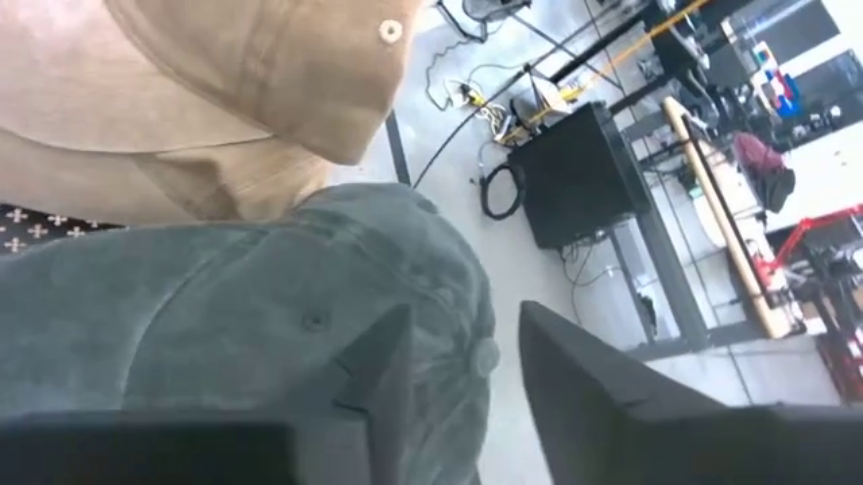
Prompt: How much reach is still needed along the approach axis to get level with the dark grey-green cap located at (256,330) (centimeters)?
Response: Close to 2.8 cm.

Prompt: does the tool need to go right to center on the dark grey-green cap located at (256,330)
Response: No

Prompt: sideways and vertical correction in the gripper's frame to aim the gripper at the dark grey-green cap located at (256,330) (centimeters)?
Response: You'd move 6.6 cm left and 2.0 cm down.

